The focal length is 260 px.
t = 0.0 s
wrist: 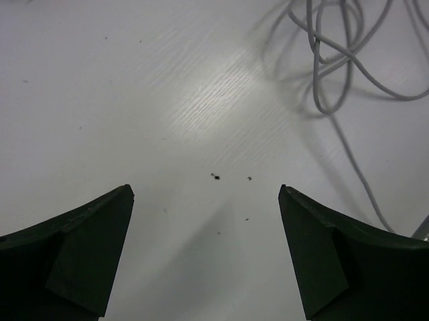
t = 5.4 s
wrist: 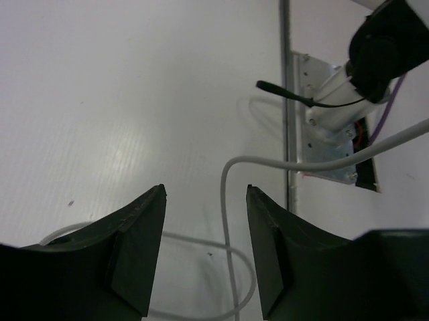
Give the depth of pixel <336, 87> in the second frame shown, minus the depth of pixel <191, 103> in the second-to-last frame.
73 millimetres
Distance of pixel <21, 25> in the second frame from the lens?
283 millimetres
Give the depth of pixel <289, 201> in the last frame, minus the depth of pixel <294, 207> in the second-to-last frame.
184 millimetres
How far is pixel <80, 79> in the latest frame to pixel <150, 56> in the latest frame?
87 millimetres
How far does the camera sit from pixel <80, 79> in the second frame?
281 millimetres
